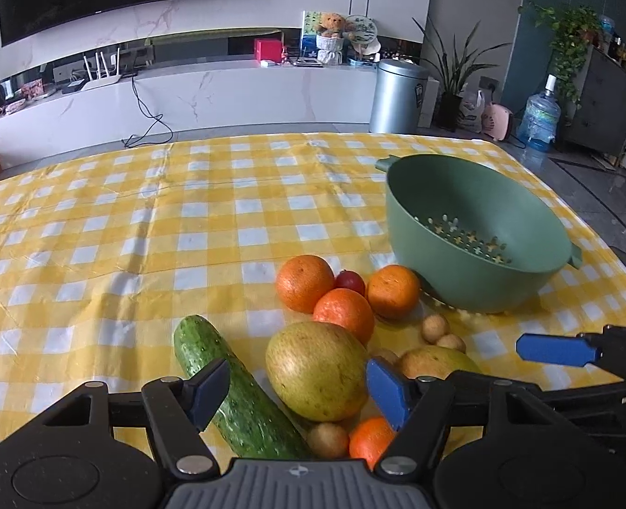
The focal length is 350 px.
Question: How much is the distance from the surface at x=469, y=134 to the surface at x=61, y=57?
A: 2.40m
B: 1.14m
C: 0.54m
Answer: A

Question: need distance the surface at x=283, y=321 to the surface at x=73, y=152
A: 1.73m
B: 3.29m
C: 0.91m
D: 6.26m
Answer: A

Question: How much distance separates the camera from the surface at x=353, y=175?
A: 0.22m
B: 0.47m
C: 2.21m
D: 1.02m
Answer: B

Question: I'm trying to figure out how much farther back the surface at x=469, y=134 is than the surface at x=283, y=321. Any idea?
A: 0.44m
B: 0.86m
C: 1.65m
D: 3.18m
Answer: C

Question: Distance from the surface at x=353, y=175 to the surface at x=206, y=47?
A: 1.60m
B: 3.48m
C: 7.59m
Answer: A

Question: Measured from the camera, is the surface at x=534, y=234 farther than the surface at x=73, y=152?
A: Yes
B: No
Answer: B

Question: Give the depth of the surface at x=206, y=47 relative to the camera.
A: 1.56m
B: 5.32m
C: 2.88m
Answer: A

